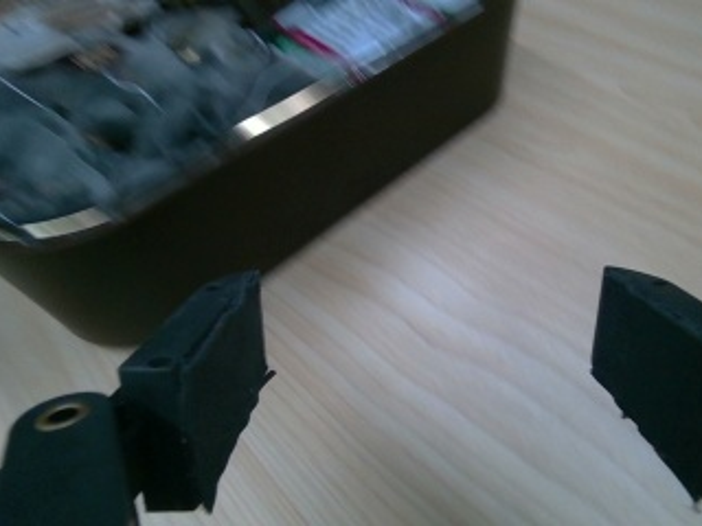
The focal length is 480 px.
Query: Depth of the spot at pixel (x=273, y=452) from the viewer, in millimeters? Format: JSON
Result: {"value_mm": 158}
Query: Depth of the spot at pixel (x=406, y=154) from the viewer, in millimeters? Format: JSON
Result: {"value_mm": 216}
Query: Depth of the spot at pixel (x=259, y=485) from the viewer, in millimeters? Format: JSON
Result: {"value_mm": 152}
Query: Depth of the spot at pixel (x=597, y=402) from the viewer, in millimeters? Format: JSON
Result: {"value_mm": 154}
